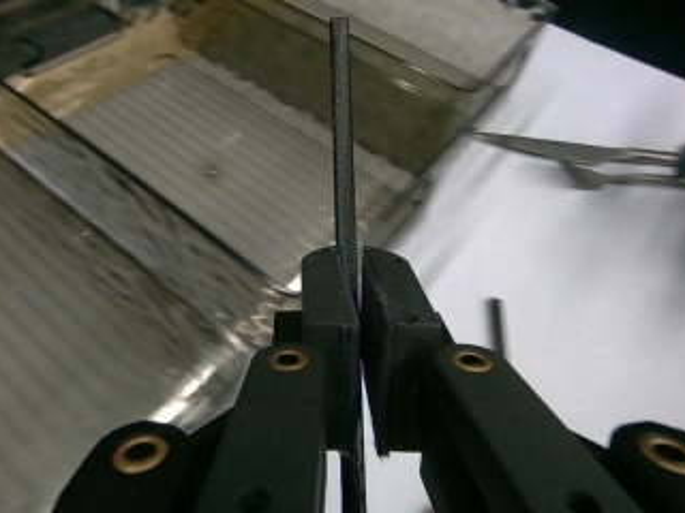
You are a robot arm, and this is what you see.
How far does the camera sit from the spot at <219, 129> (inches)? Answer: 13.0 inches.
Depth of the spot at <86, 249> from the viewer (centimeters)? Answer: 25.5 centimeters.
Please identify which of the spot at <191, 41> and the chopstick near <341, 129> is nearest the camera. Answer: The chopstick near <341, 129>.
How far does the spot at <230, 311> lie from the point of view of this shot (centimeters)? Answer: 22.7 centimeters.
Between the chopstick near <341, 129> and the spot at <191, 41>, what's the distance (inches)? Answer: 12.2 inches.
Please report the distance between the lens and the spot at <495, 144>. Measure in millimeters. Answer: 369 millimeters.
